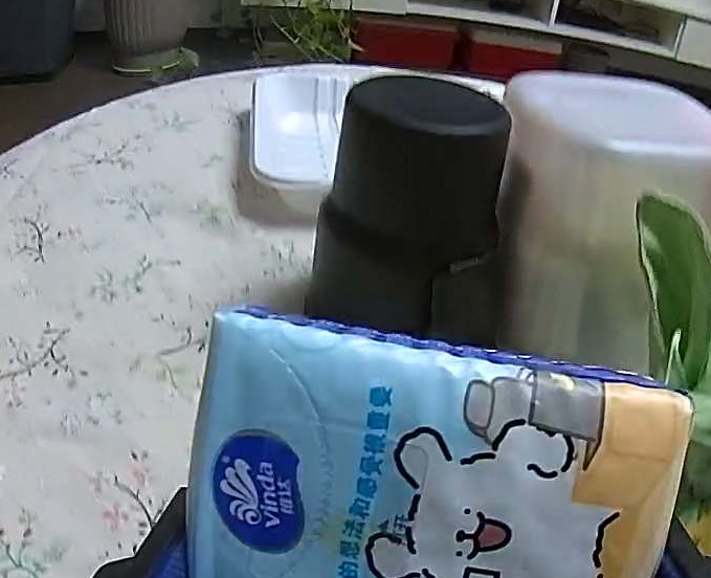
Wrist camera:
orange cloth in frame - 0
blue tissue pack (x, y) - (x=421, y=488)
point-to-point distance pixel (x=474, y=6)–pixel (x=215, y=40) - 34.0 inches
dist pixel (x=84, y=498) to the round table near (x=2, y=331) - 4.4 inches
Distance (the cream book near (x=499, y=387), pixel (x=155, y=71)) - no cream book visible
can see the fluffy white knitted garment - 0
